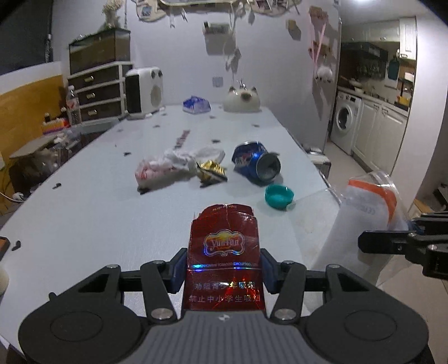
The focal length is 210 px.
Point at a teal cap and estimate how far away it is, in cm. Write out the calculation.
Location: (279, 197)
Opposite edges: (265, 192), (292, 201)
Apparent size = √((292 − 265)² + (201 − 192)²) = 28 px
Real size ≈ 5.0 cm
Distance = focal length × real size / apparent size = 210 × 5.0 / 28 = 37.5 cm
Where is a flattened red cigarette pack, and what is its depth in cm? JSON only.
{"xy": [224, 252], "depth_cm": 13.8}
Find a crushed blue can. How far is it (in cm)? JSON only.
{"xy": [256, 164], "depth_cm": 37.6}
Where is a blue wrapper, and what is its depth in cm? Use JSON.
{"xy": [195, 105], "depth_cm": 83.8}
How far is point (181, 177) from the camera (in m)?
0.416
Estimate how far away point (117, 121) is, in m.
0.850
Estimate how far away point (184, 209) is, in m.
0.336
